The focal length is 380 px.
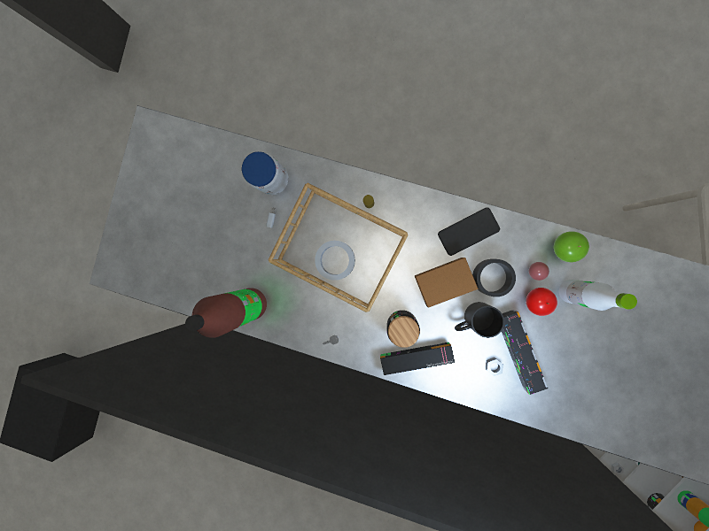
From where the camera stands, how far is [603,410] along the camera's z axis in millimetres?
961

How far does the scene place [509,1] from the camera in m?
1.81

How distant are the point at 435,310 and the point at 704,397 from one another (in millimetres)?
689

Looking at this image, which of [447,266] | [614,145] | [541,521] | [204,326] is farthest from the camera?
[614,145]

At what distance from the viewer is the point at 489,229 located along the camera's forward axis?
3.178 feet

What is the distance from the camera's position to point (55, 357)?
6.447 ft

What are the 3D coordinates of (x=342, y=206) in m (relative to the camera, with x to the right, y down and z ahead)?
(-0.032, -0.155, 0.999)

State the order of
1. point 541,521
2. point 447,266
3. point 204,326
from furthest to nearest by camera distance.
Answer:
point 541,521, point 447,266, point 204,326

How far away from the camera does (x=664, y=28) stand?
1.75 m

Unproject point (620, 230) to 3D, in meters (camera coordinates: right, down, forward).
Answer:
(1.252, -0.165, 1.781)

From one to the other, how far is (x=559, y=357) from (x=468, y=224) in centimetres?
41.1

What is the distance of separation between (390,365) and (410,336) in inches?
4.52

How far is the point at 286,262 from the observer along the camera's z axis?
39.98 inches

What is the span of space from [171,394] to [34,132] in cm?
186.7

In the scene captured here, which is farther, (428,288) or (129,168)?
(129,168)

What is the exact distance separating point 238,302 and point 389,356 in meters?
0.40

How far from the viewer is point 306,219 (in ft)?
3.34

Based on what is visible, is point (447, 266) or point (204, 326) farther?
point (447, 266)

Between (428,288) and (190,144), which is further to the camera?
(190,144)

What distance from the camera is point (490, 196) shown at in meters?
1.83

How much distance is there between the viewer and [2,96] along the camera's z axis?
80.43 inches

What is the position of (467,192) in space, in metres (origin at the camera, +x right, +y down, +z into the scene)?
(0.548, -0.355, 1.839)

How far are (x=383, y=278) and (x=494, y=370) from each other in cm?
38.6
